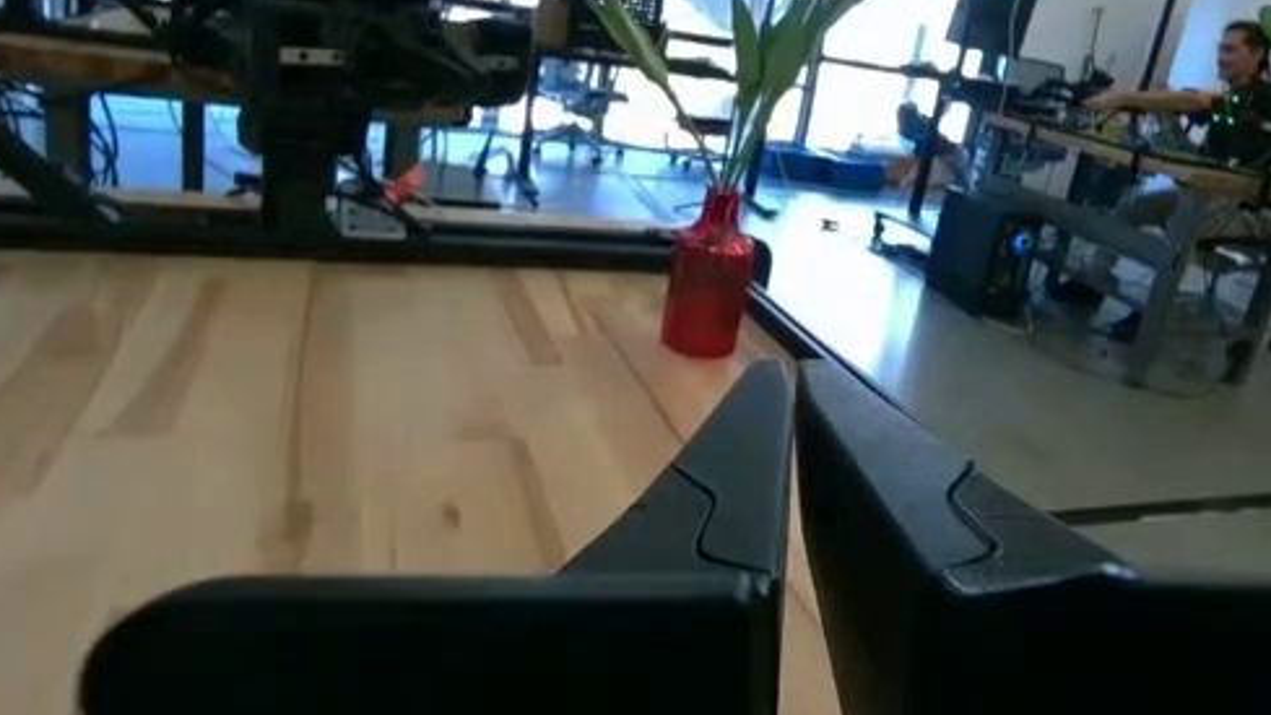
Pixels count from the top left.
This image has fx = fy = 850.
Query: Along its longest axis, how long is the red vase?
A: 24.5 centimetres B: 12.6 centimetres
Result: B
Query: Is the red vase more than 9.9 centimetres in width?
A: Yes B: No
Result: B
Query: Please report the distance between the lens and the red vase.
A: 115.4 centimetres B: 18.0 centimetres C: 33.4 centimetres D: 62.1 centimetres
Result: D
